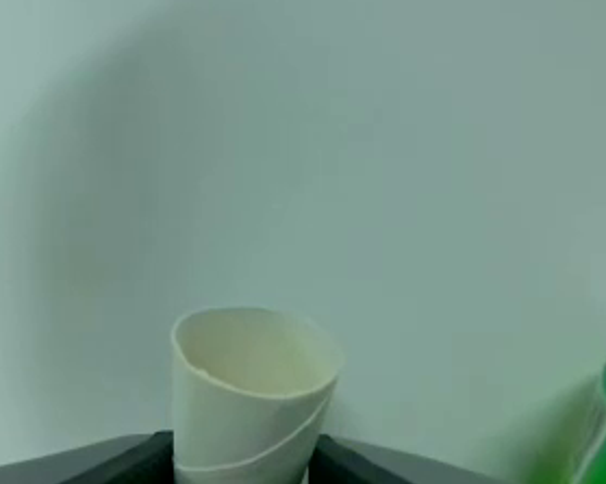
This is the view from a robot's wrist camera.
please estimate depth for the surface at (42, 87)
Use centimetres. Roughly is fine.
19 cm
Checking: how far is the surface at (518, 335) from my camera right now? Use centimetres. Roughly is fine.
10 cm
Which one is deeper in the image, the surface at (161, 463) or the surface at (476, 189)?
the surface at (476, 189)
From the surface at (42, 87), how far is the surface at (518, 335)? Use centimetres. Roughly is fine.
31 cm
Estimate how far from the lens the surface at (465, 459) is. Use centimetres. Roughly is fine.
10 cm
